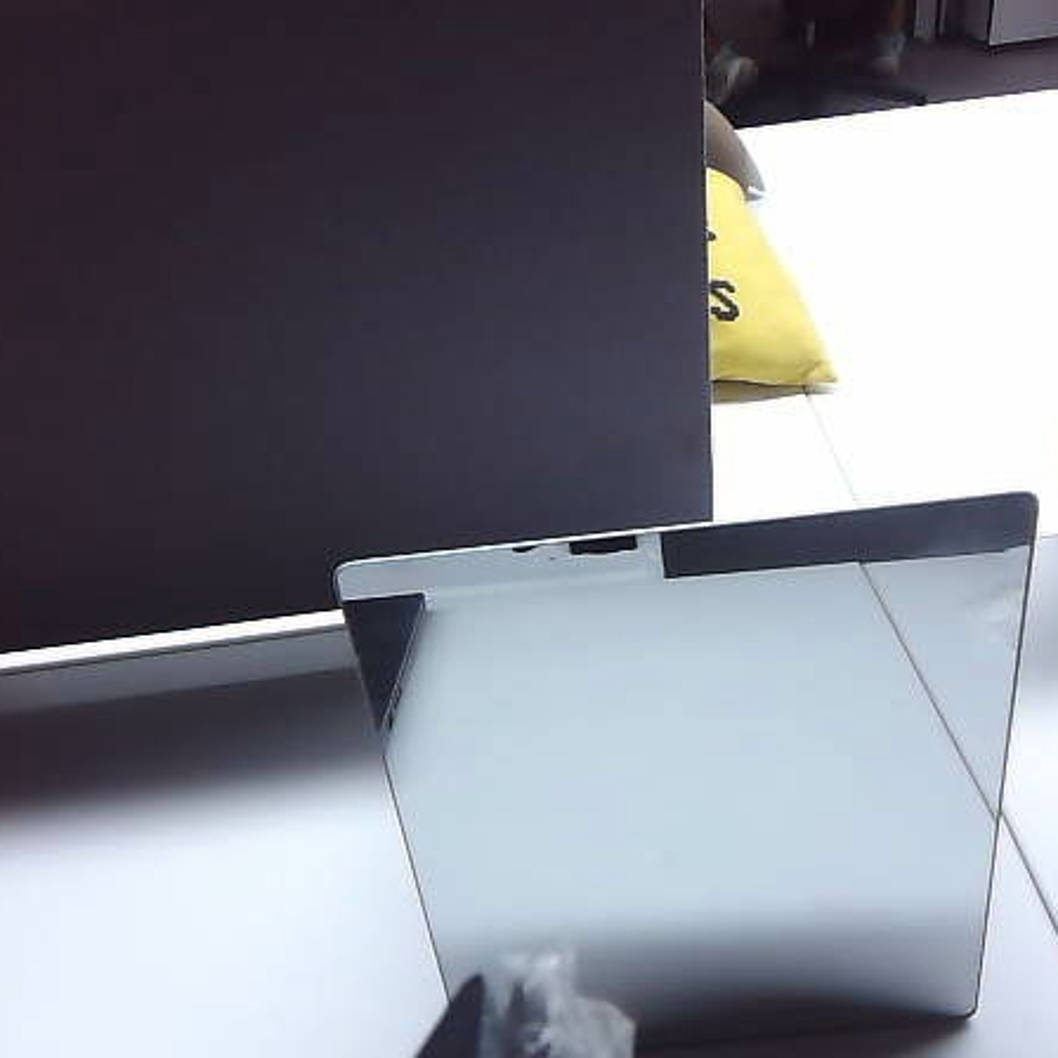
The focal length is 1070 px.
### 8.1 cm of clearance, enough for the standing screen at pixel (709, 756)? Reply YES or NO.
NO

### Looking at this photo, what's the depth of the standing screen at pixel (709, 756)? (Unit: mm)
338 mm

